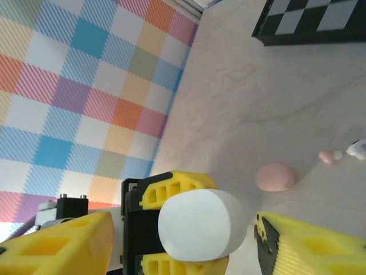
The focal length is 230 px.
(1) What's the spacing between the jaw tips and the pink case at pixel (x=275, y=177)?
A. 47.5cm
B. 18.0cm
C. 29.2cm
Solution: C
